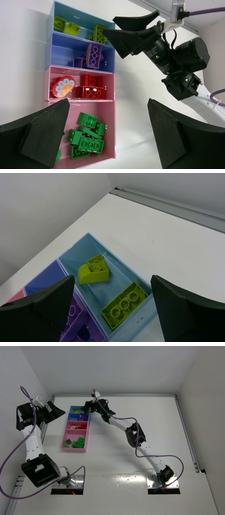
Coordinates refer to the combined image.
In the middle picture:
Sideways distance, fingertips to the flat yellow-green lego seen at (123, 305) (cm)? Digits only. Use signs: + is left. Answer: -1.5
